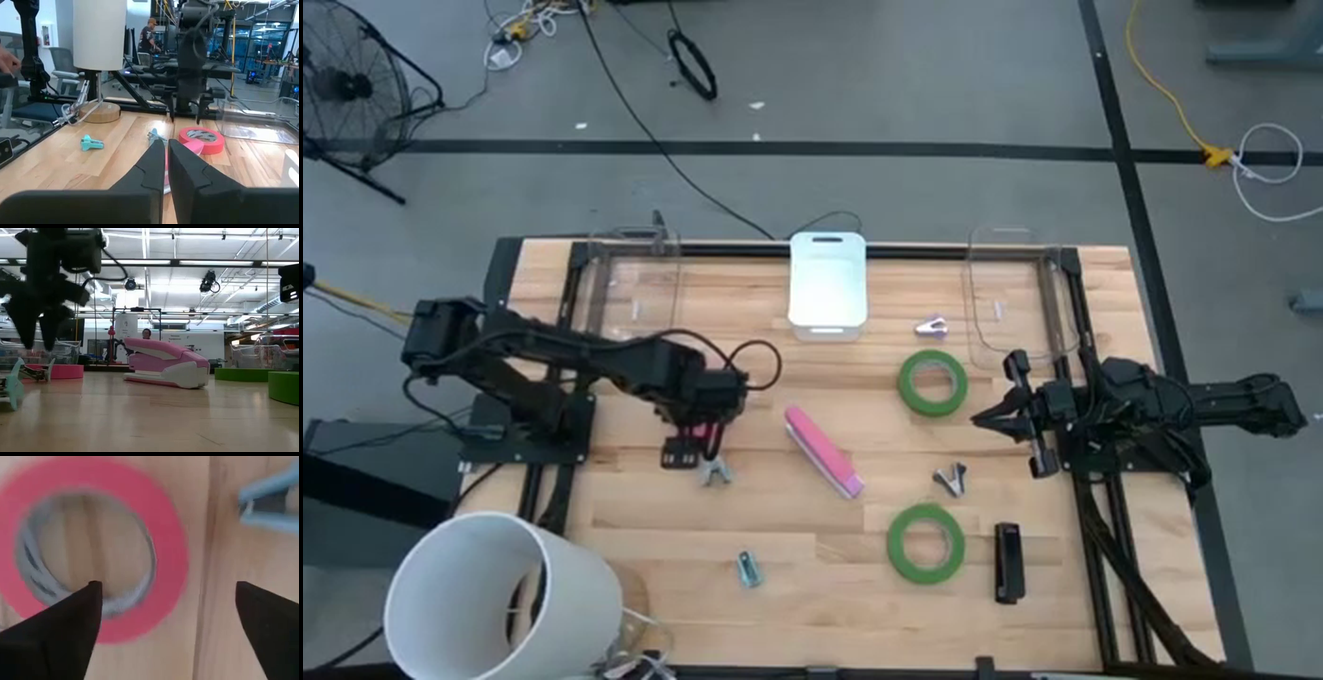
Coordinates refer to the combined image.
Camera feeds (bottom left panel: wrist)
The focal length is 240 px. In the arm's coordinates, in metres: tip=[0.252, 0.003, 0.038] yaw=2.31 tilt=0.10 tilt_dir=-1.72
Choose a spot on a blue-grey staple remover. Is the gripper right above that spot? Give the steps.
Blue-grey staple remover: pixel (271, 502)
Going straight down, the gripper lands at: (170, 571)
Offset right in the image: about 0.056 m
Offset up in the image: about 0.039 m
Image right, in the arm's axes = (cos(yaw), sin(yaw)) = (cos(2.31), sin(2.31)) = (-0.674, 0.739)
Image up, in the arm's axes = (-sin(yaw), cos(yaw)) = (-0.739, -0.674)
Move = offset right * image right + offset up * image up = 0.056 * (-0.674, 0.739) + 0.039 * (-0.739, -0.674) = (-0.067, 0.015) m
Target = tip + move = (0.252, 0.003) + (-0.067, 0.015) = (0.185, 0.018) m
Distance to move = sqrt((-0.067)^2 + 0.015^2) = 0.069 m
Lined up (within 0.02 m)? 0.069 >= 0.02, so no
